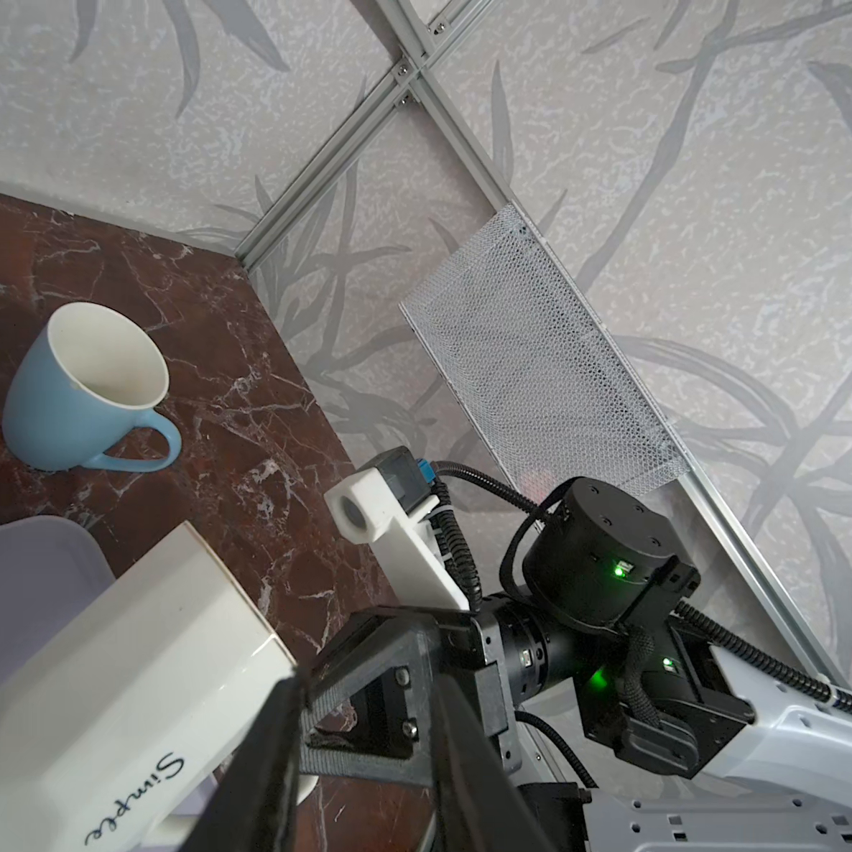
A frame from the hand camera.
Q1. What's the distance to the mug from the camera position? Use inches. A rough figure will do. Number only.
A1. 6

Q2. L/R offset to the mug from the tips? Use inches. A rough figure will do.
A2. 3 to the left

